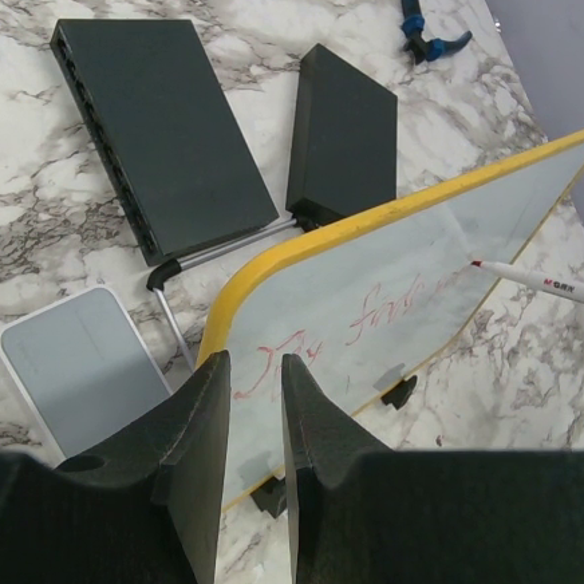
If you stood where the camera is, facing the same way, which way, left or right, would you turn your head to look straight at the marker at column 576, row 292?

right

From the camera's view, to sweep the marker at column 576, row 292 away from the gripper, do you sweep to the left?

no

